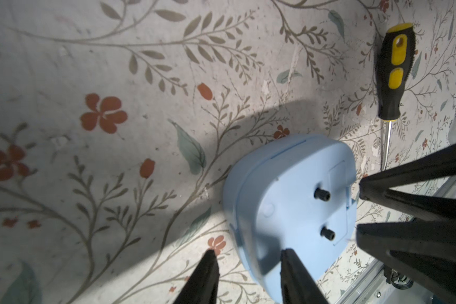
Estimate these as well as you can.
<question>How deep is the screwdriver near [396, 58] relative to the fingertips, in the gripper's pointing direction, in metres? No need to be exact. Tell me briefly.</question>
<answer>To be level with the screwdriver near [396, 58], the gripper must still advance 0.12 metres.</answer>
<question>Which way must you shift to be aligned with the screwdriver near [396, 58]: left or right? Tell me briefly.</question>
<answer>The side of the gripper that the screwdriver near [396, 58] is on is the right.</answer>
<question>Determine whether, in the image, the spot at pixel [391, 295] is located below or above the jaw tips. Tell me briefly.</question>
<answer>In the image, the spot at pixel [391, 295] is below the jaw tips.</answer>
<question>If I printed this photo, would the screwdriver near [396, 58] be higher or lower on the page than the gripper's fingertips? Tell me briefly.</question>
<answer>In the photo, the screwdriver near [396, 58] appears higher than the gripper's fingertips.</answer>
